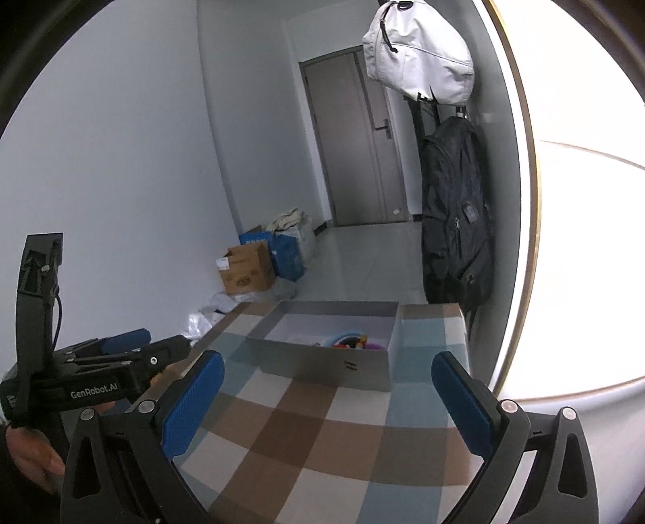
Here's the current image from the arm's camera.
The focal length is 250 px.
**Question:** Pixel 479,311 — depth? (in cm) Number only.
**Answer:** 60.0

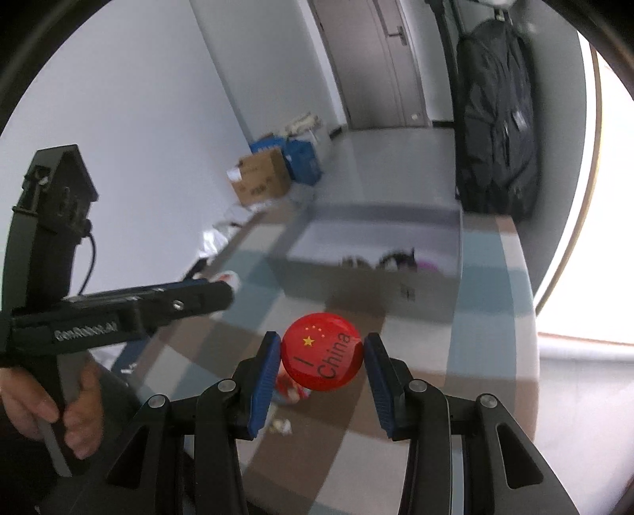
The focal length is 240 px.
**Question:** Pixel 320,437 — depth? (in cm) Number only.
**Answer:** 15.8

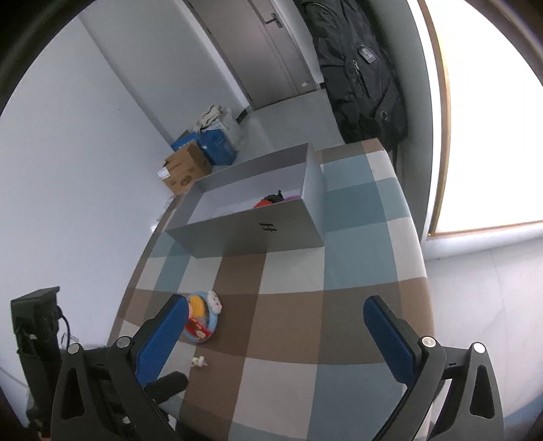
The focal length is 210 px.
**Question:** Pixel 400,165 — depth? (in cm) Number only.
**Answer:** 52.3

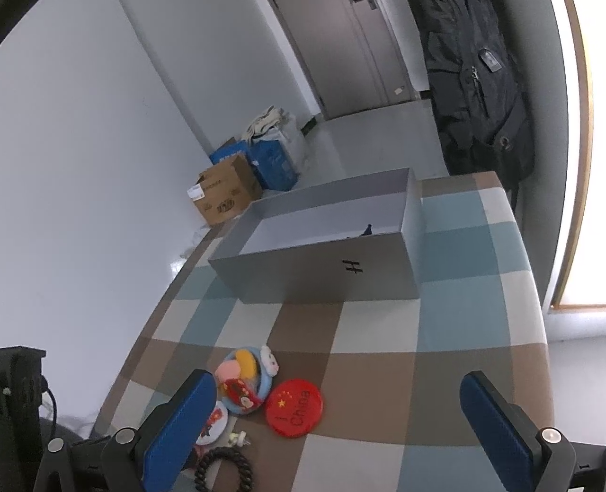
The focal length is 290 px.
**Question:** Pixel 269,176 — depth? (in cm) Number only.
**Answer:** 141.8

